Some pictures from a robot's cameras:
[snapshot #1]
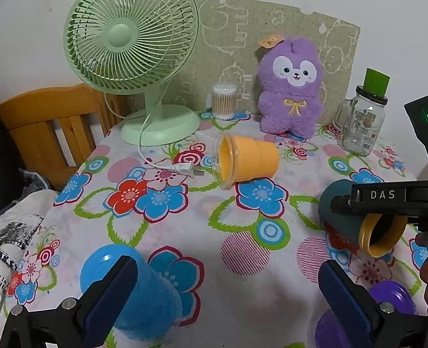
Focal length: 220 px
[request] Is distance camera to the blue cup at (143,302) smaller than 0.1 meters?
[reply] No
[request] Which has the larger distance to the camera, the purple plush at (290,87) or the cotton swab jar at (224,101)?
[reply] The cotton swab jar
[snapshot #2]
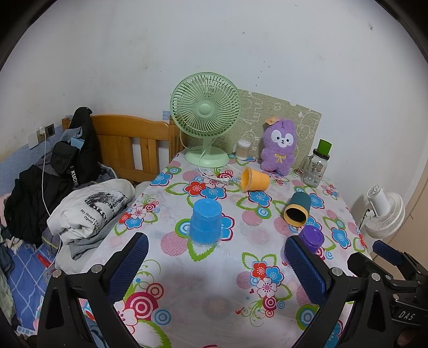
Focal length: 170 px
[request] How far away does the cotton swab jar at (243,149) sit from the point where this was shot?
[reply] ~0.666 meters
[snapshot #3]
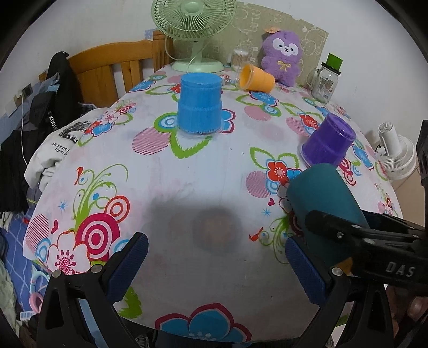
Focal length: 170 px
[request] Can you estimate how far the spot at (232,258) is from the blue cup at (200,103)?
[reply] ~0.178 meters
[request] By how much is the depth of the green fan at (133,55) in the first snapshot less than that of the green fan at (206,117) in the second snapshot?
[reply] 0.190 meters
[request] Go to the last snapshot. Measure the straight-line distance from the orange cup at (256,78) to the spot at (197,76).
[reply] ~0.206 meters
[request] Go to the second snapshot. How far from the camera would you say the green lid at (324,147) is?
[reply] ~0.502 meters
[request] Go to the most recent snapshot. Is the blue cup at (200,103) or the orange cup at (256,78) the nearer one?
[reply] The blue cup
